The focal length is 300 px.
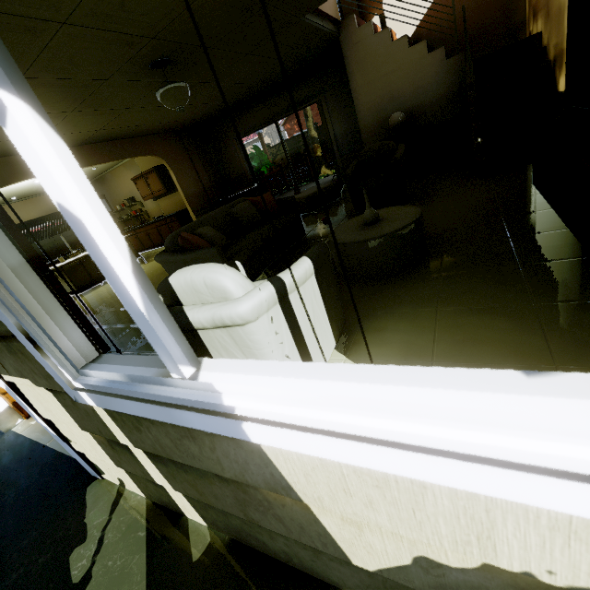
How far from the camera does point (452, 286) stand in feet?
6.93

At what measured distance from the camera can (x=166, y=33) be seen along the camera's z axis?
3303 millimetres

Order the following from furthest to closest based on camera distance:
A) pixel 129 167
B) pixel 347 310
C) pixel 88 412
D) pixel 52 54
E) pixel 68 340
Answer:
1. pixel 129 167
2. pixel 52 54
3. pixel 347 310
4. pixel 88 412
5. pixel 68 340

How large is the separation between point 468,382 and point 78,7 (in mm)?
3797

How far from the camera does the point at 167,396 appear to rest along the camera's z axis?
0.71 metres

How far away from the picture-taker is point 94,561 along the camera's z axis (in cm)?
125

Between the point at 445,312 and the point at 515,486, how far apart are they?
1.66 m

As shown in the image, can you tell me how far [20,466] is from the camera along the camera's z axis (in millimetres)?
2016

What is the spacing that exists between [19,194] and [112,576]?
10.8 metres

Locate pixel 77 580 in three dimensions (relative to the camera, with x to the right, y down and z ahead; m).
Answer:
(-0.89, 1.17, 1.21)

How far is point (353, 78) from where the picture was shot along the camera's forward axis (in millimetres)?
5938

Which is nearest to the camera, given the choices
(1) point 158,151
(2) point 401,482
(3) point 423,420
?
(3) point 423,420

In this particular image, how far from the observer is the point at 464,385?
1.35ft

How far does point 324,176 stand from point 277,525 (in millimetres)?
15482

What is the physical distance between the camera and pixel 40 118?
479mm

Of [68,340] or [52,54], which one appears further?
[52,54]

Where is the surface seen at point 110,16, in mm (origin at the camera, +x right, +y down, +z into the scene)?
(-1677, -2529, 2676)

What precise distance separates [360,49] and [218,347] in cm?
673

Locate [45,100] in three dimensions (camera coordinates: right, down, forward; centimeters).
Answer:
(-314, -245, 371)

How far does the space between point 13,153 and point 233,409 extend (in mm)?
7024

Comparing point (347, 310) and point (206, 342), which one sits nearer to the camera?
point (206, 342)

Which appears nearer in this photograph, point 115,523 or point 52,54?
point 115,523

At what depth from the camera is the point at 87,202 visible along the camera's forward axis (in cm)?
53
